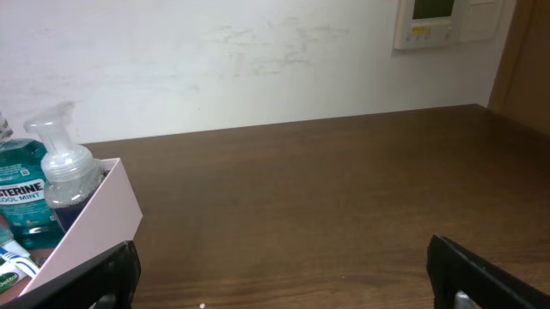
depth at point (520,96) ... 58.3 cm
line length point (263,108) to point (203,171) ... 21.2 cm
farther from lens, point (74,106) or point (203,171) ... point (74,106)
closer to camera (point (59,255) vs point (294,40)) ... point (59,255)
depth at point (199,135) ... 60.0 cm
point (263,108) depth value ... 61.0 cm
